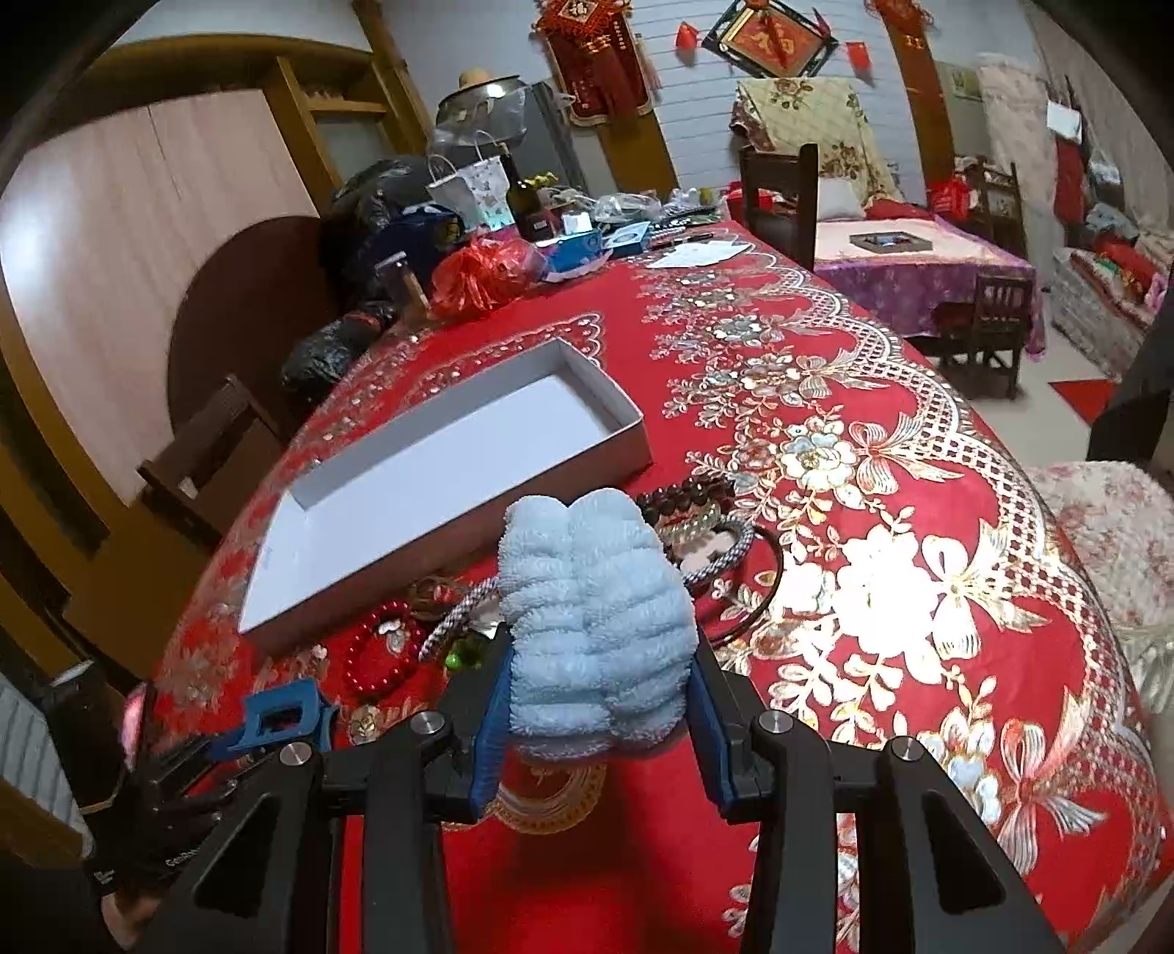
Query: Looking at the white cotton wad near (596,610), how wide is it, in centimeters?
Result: approximately 4.5 cm
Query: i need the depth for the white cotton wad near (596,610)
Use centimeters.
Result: approximately 10.7 cm
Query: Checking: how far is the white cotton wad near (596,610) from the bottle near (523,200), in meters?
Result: approximately 1.090 m
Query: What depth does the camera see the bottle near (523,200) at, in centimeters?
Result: approximately 85.9 cm
